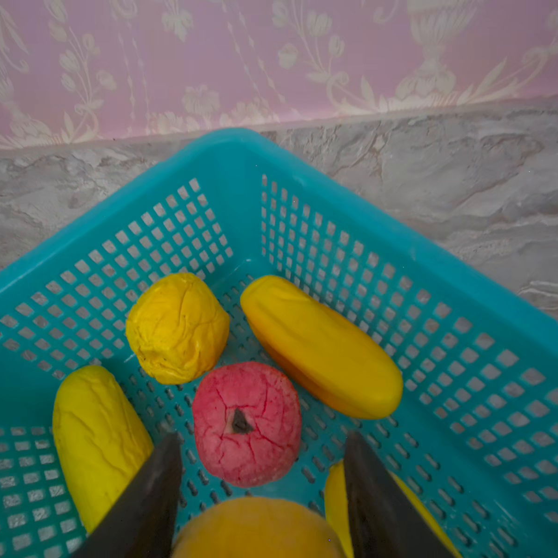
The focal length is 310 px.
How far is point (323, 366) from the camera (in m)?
0.20
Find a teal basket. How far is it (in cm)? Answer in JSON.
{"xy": [236, 140], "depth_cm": 23.9}
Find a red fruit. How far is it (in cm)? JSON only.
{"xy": [244, 422], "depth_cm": 17.8}
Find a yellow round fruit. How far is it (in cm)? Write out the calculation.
Position in the image: (177, 328)
Edges: (138, 358), (218, 301)
Size in pixels = √((218 - 138)² + (358 - 301)²) = 98 px
True size ≈ 6.8 cm
Depth = focal length · true size / size in pixels = 310 · 6.8 / 98 = 21.5 cm
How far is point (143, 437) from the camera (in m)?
0.21
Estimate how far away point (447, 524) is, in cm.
18.3
